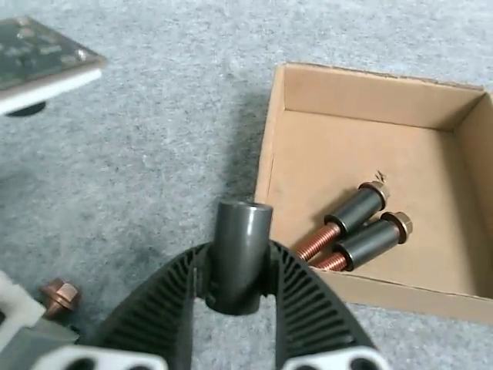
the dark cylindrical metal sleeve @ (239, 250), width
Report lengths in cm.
1.8 centimeters
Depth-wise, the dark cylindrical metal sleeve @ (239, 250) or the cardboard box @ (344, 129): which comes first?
the dark cylindrical metal sleeve
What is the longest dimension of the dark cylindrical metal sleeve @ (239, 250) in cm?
3.6 centimeters
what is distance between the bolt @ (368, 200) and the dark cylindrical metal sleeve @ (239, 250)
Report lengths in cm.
12.2 centimeters
